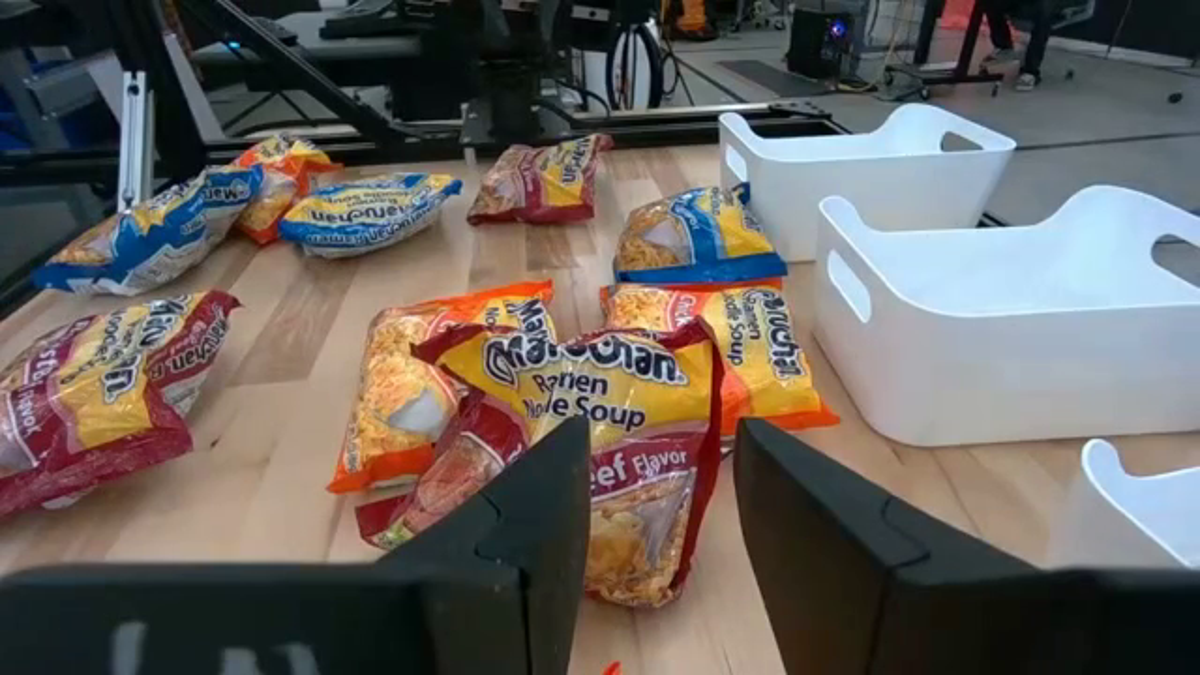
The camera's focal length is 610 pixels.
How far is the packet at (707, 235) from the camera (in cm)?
41.7
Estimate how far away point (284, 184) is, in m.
0.529
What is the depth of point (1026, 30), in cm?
417.7
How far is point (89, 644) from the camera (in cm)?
3.4
